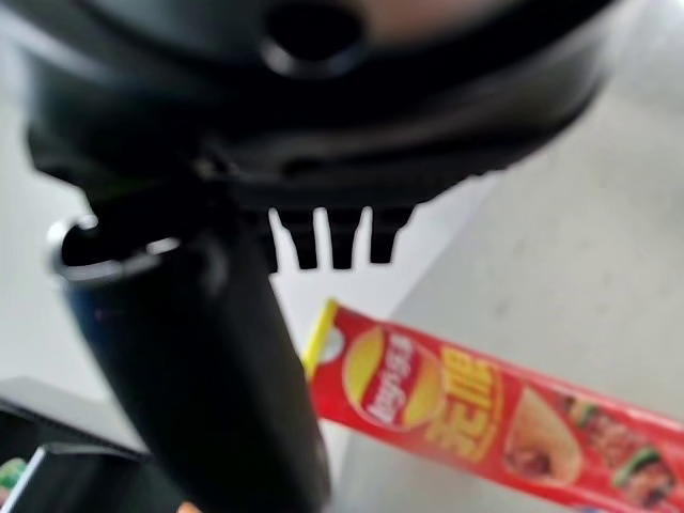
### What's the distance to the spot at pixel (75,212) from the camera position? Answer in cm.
84.5

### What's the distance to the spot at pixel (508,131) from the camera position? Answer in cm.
6.0

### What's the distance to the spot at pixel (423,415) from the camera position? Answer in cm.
14.7

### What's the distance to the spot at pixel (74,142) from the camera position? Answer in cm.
5.2

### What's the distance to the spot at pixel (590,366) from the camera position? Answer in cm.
27.7

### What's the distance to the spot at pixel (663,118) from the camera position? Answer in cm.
28.6

